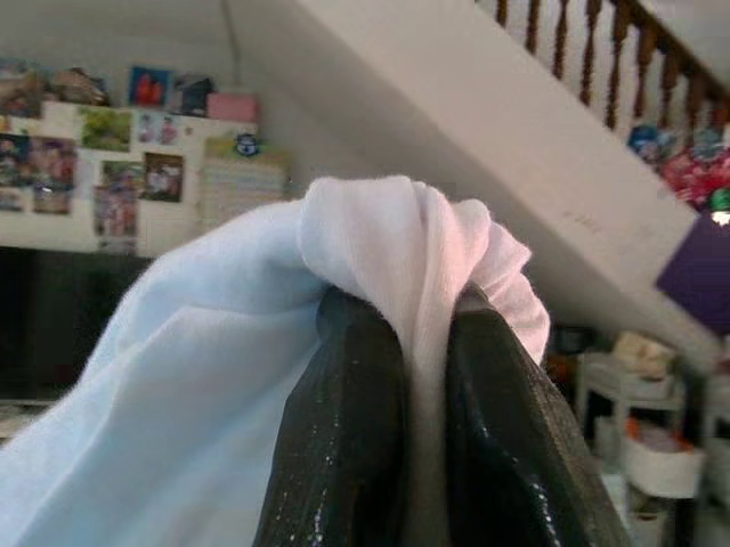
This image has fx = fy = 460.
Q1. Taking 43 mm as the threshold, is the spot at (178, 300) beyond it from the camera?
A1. yep

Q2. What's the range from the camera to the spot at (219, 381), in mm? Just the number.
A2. 93

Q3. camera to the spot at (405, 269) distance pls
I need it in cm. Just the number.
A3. 7.7

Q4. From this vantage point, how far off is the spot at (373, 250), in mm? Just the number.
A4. 79

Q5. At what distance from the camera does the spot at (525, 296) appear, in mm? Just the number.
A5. 103

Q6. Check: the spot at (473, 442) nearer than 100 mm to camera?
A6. yep

